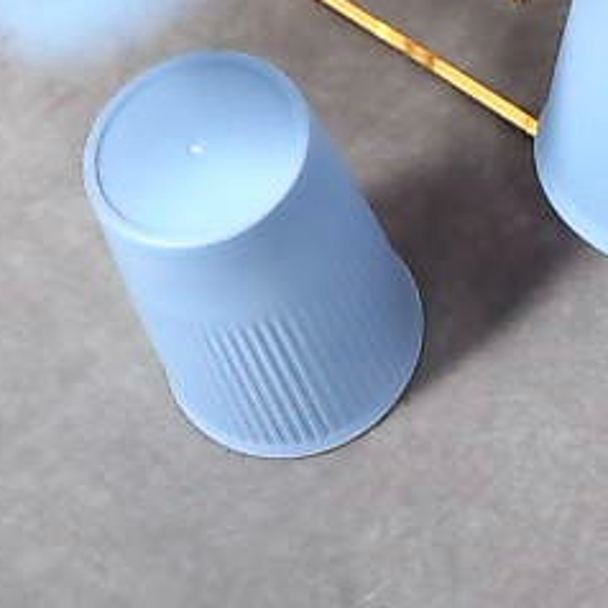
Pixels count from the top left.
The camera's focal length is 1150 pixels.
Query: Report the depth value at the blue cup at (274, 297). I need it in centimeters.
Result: 27.9 cm.
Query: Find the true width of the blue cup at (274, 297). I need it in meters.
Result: 0.063 m.
